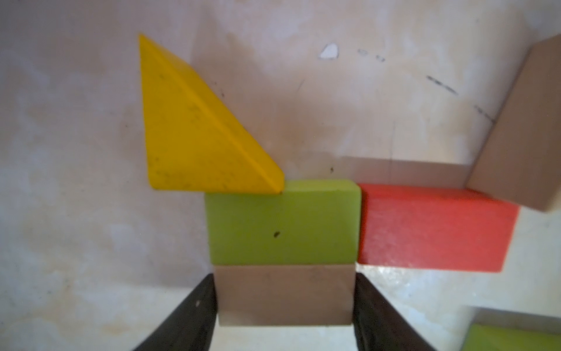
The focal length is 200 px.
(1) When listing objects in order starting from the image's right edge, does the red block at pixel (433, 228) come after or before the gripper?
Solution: before
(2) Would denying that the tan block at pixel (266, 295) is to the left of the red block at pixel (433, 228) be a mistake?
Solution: yes
